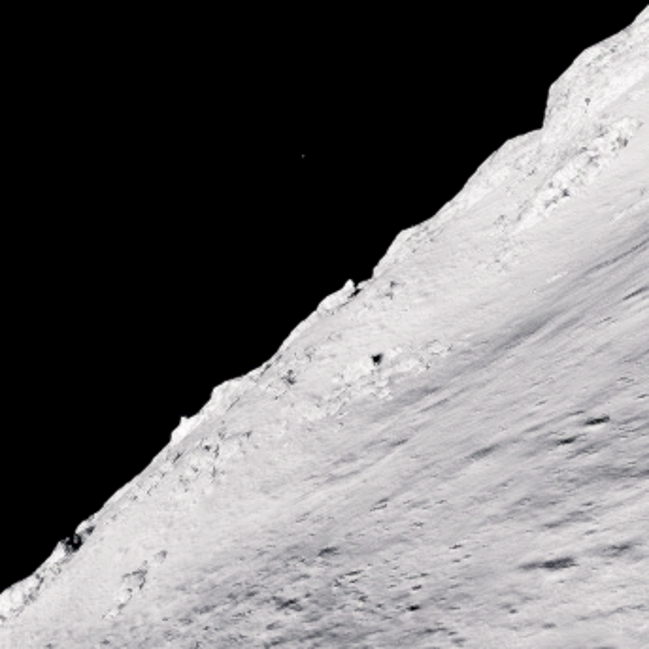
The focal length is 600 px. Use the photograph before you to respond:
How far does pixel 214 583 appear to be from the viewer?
2773 centimetres

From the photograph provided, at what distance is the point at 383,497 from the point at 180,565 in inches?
698

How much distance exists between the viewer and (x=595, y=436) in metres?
17.5

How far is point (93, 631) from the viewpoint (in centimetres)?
3341

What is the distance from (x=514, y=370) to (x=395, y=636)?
16038 millimetres

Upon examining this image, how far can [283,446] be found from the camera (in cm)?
4039

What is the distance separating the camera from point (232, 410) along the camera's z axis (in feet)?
180

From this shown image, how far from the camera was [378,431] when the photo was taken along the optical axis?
34055 millimetres

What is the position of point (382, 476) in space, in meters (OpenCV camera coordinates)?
(2.35, 6.65, 25.94)

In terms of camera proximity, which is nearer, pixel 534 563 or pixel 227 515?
pixel 534 563

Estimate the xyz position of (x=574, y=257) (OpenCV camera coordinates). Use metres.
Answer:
(15.49, -3.89, 41.65)

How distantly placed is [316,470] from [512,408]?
46.9ft

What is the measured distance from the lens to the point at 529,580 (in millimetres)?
13377

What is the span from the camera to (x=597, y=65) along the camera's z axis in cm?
6804

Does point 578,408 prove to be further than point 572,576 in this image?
Yes

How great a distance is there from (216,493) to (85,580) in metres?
13.8

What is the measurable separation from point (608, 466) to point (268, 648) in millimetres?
10666

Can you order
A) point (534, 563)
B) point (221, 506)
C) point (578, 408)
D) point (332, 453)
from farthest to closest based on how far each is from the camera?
point (221, 506)
point (332, 453)
point (578, 408)
point (534, 563)

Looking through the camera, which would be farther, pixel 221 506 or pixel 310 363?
pixel 310 363

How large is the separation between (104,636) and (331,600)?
20983mm

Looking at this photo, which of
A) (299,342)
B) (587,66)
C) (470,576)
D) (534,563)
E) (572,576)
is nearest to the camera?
(572,576)

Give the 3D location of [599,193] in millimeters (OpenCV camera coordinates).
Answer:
(19482, -9092, 48497)

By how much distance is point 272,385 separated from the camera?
5190cm
